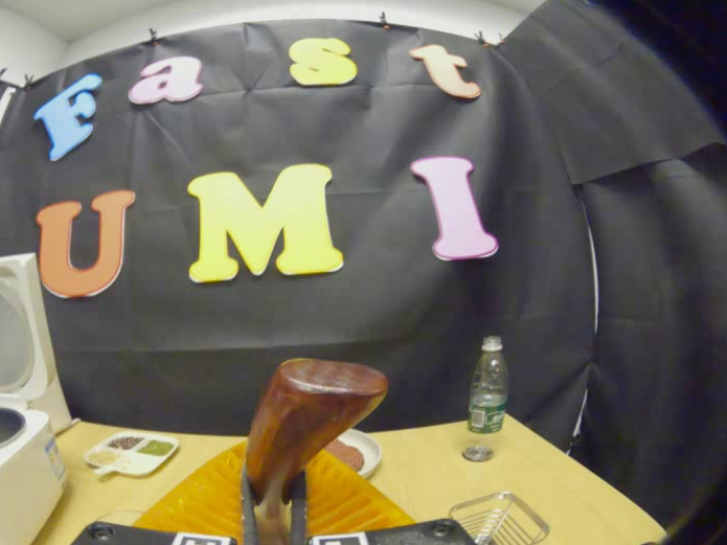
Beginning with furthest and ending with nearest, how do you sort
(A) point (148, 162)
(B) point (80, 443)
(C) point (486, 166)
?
(C) point (486, 166) > (A) point (148, 162) > (B) point (80, 443)

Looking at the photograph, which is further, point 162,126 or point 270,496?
point 162,126

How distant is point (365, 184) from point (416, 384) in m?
0.54

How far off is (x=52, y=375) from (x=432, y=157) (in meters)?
0.92

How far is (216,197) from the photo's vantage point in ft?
2.37

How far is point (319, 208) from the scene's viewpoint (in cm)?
75.7

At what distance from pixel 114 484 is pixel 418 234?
809 millimetres

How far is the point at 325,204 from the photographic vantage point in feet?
2.50

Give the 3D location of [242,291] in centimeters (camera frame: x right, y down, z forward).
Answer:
(-26.4, 4.5, 69.9)

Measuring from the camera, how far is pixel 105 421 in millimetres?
570

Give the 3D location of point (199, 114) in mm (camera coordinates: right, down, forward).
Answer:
(-397, -504, 736)

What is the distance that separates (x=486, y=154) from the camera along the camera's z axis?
2.704ft

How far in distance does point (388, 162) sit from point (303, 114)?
0.26 meters

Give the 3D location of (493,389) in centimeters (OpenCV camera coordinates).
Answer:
(20.9, 18.8, 45.9)

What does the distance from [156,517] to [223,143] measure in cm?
87.3

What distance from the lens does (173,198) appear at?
69.6 cm

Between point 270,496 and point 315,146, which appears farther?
point 315,146

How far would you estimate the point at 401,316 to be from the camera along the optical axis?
0.74m

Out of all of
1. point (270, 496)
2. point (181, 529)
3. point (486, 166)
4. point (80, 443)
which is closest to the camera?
point (181, 529)

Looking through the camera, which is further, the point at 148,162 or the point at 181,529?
the point at 148,162

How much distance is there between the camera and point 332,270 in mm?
737

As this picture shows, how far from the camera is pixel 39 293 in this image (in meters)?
0.27

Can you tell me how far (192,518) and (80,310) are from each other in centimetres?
81.4
